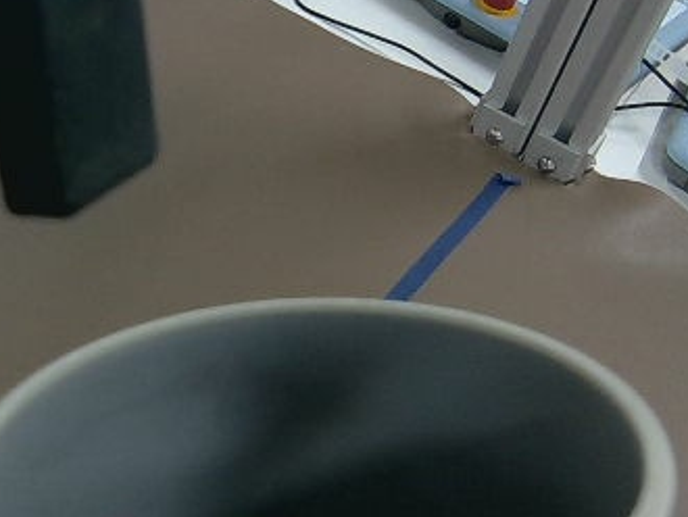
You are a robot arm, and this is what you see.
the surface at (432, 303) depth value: 0.474 m
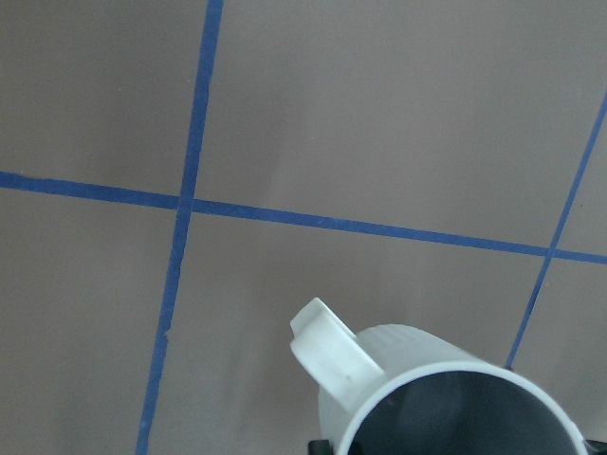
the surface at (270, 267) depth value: 0.355 m
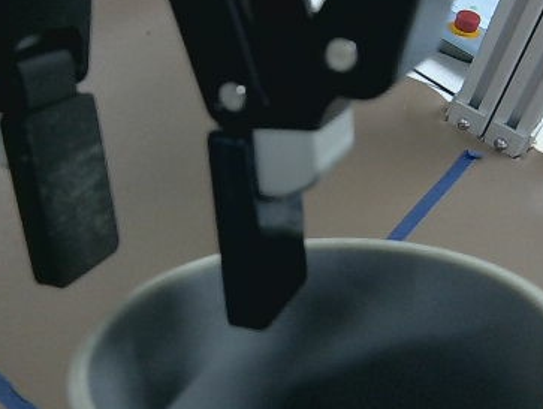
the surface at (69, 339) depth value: 0.380 m
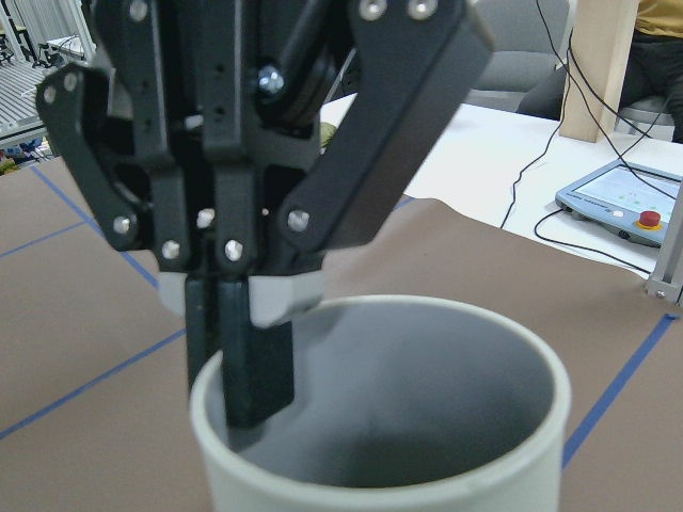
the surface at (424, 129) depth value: 0.126 m
